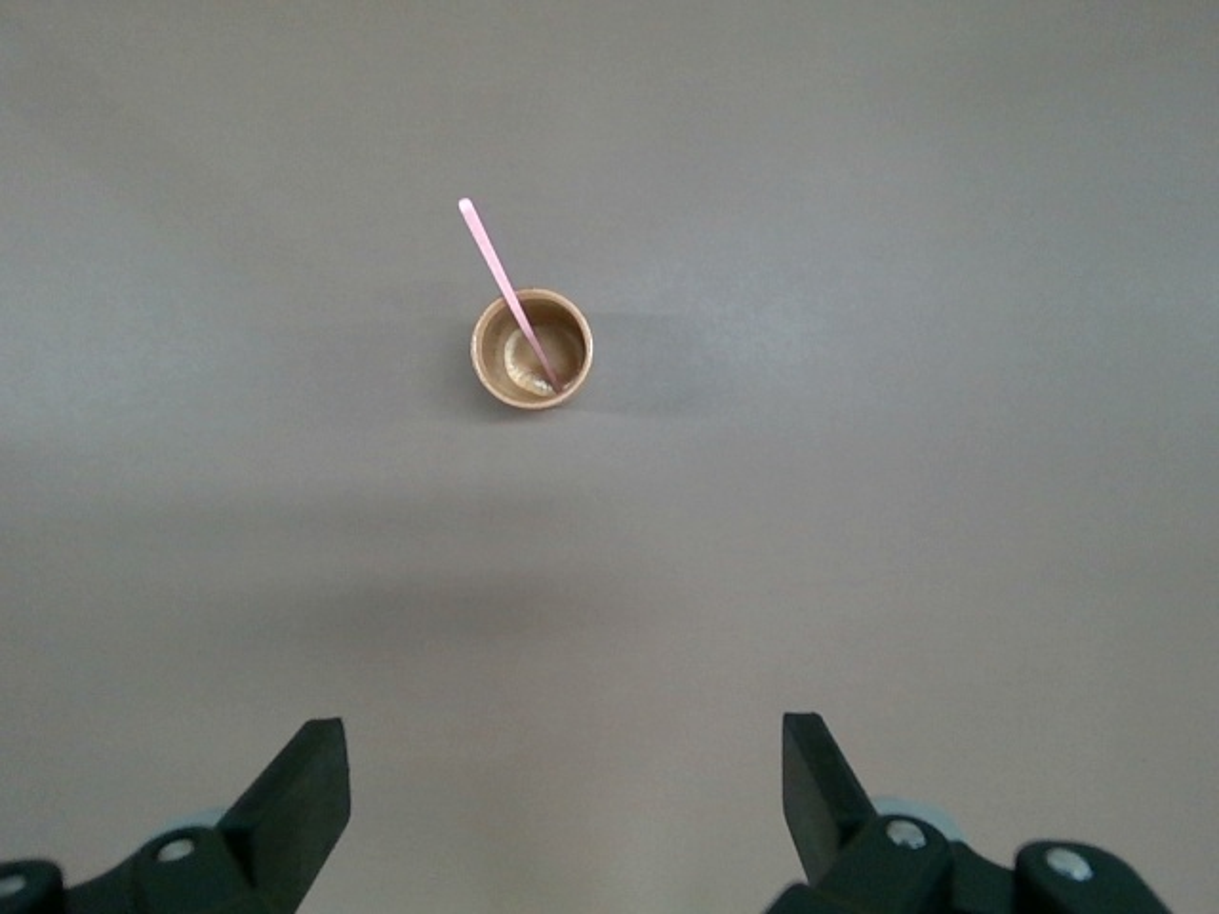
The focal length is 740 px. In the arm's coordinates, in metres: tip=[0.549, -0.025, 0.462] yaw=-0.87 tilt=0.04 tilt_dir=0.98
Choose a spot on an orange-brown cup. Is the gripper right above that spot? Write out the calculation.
Orange-brown cup: at (532, 347)
Spot straight below the gripper: (602, 489)
Error right in the image ≈ -0.049 m
Error up in the image ≈ 0.114 m
Image right, in the arm's axes = (cos(yaw), sin(yaw)) = (cos(-0.87), sin(-0.87)) = (0.645, -0.764)
Image up, in the arm's axes = (-sin(yaw), cos(yaw)) = (0.764, 0.645)
Move = error right × image right + error up × image up = -0.049 × (0.645, -0.764) + 0.114 × (0.764, 0.645) = (0.055, 0.111) m
Goal = tip + move = (0.549, -0.025) + (0.055, 0.111) = (0.604, 0.086) m
Distance to move = √(0.055² + 0.111²) = 0.124 m
Lined up (within 0.02 m)? 0.124 ≥ 0.02, so no
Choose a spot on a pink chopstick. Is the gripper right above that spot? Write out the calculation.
Pink chopstick: at (499, 275)
Spot straight below the gripper: (602, 489)
Error right in the image ≈ -0.059 m
Error up in the image ≈ 0.153 m
Image right, in the arm's axes = (cos(yaw), sin(yaw)) = (cos(-0.87), sin(-0.87)) = (0.645, -0.764)
Image up, in the arm's axes = (-sin(yaw), cos(yaw)) = (0.764, 0.645)
Move = error right × image right + error up × image up = -0.059 × (0.645, -0.764) + 0.153 × (0.764, 0.645) = (0.079, 0.144) m
Goal = tip + move = (0.549, -0.025) + (0.079, 0.144) = (0.628, 0.119) m
Distance to move = √(0.079² + 0.144²) = 0.164 m
Lined up (within 0.02 m)? 0.164 ≥ 0.02, so no
